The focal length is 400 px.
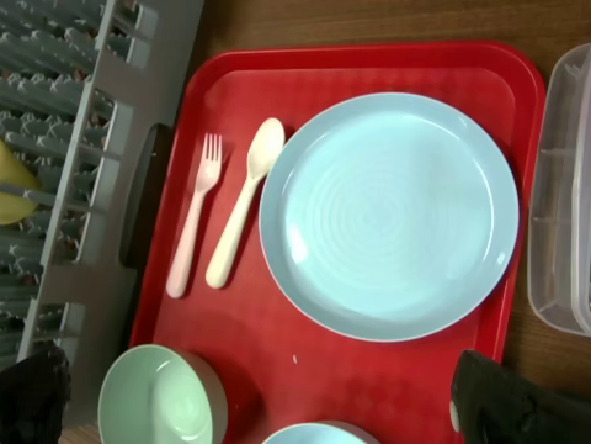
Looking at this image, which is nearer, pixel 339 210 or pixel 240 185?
pixel 339 210

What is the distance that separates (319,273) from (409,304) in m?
0.07

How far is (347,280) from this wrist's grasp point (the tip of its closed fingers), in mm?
225

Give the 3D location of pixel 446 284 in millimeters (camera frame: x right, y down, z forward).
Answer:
(104, 43, 286)

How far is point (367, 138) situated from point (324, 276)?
114 mm

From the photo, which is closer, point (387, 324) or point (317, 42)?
point (387, 324)

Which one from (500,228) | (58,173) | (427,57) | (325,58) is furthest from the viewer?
(58,173)

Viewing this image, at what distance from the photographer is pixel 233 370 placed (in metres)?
0.34

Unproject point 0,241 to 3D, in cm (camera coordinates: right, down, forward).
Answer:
(-33.7, 2.2, 42.6)

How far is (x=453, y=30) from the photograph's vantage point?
0.32 meters

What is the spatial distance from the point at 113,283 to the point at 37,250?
0.13 meters

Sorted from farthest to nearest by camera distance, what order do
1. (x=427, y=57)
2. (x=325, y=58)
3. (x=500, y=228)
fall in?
(x=325, y=58) → (x=427, y=57) → (x=500, y=228)

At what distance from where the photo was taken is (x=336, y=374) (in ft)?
1.02

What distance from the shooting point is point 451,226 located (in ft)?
0.96

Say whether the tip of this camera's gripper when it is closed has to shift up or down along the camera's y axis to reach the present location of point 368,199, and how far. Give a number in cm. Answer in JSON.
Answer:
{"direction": "up", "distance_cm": 5.2}

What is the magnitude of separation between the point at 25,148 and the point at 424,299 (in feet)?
1.50

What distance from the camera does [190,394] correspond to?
13.69 inches

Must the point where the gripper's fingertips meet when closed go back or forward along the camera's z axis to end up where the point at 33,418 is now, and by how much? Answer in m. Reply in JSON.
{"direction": "back", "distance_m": 0.018}

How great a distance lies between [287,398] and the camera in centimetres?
32.3

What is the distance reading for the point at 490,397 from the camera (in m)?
0.08

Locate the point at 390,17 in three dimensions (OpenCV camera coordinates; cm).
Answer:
(8.0, -17.2, 34.3)

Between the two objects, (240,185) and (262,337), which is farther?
(240,185)

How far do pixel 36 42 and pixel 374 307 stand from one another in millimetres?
410

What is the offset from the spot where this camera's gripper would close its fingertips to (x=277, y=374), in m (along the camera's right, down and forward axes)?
(-0.007, 0.091, 0.234)

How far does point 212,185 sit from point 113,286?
0.453 feet

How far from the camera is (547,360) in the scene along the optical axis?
270mm

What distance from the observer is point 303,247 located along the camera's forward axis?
0.33 metres
